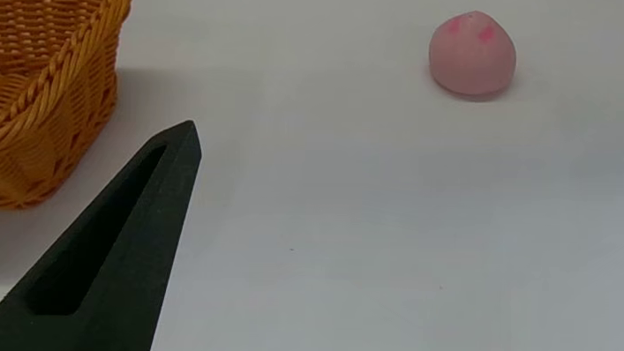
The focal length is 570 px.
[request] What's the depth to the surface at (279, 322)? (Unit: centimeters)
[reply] The depth is 28 centimeters.
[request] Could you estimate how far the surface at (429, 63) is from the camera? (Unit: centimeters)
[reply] 42 centimeters or so.
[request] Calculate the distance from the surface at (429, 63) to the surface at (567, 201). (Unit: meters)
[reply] It's about 0.16 meters.
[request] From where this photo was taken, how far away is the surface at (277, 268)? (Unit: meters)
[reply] Depth: 0.30 meters.
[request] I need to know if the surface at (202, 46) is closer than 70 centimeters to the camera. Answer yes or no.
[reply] yes
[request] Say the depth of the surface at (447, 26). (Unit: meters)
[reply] It's roughly 0.39 meters from the lens.
